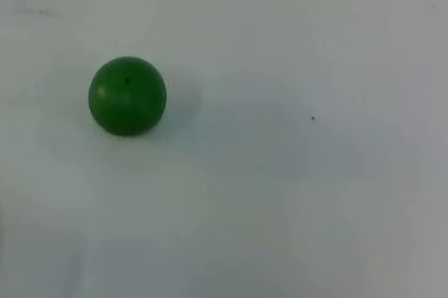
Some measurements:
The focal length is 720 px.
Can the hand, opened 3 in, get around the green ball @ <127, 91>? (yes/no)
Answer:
yes
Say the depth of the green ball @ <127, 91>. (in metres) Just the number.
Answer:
0.388
